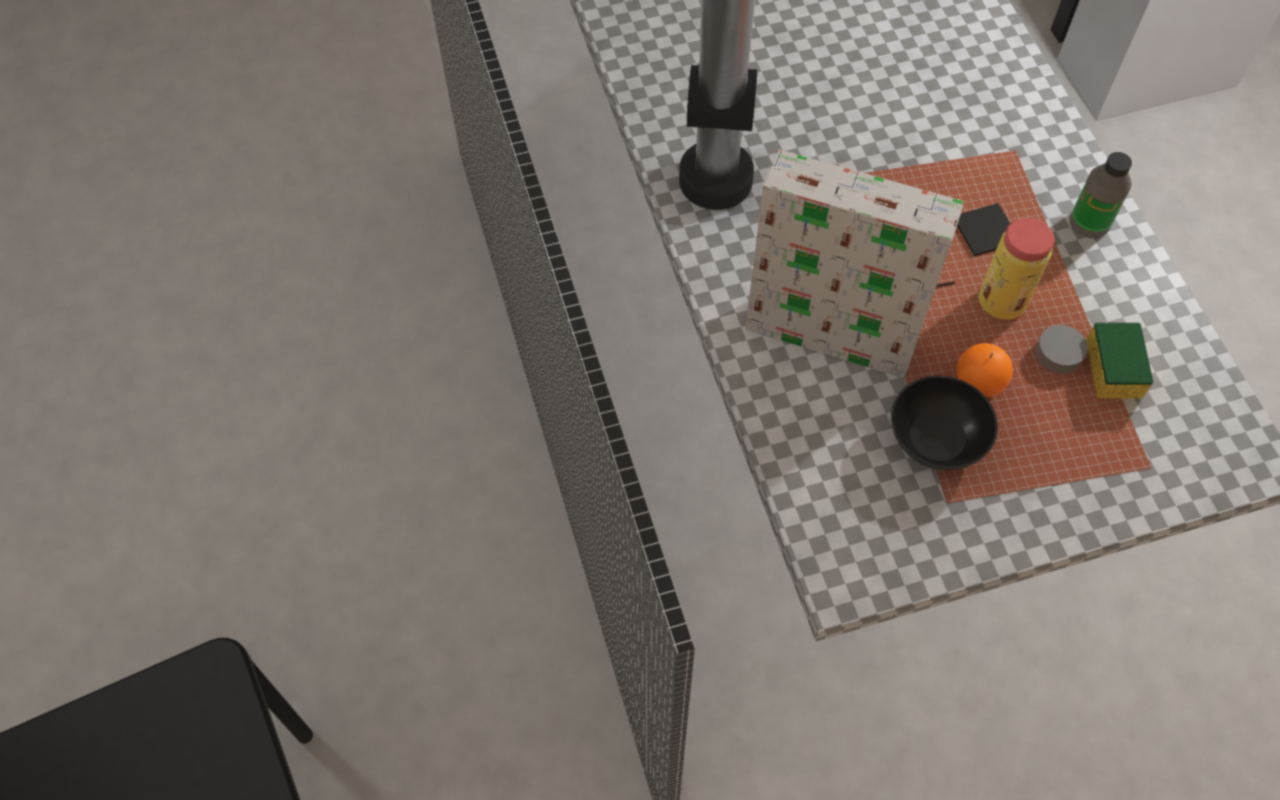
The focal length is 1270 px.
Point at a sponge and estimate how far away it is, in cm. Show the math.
Pixel: (1119, 360)
Opposite edges: (1112, 322), (1126, 397)
Size in the image = √((1126 - 1112)² + (397 - 322)²) = 76 px
Physical size ≈ 9.4 cm
Depth = focal length · physical size / size in the image = 1270 · 9.4 / 76 = 157.1 cm
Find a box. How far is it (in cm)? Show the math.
Pixel: (847, 261)
Opposite edges: (757, 235), (934, 289)
Size in the image = √((934 - 757)² + (289 - 235)²) = 185 px
Physical size ≈ 20.4 cm
Depth = focal length · physical size / size in the image = 1270 · 20.4 / 185 = 140.0 cm
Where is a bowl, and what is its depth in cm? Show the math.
Pixel: (944, 422)
Opposite edges: (891, 423), (997, 423)
Size in the image = 997 - 891 = 106 px
Physical size ≈ 12.3 cm
Depth = focal length · physical size / size in the image = 1270 · 12.3 / 106 = 147.4 cm
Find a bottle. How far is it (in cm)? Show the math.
Pixel: (1102, 197)
Opposite edges: (1083, 235), (1123, 153)
Size in the image = √((1123 - 1083)² + (235 - 153)²) = 91 px
Physical size ≈ 12.3 cm
Depth = focal length · physical size / size in the image = 1270 · 12.3 / 91 = 171.7 cm
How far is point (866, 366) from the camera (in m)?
1.565
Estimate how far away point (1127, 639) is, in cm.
228.9
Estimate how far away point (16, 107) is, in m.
2.935
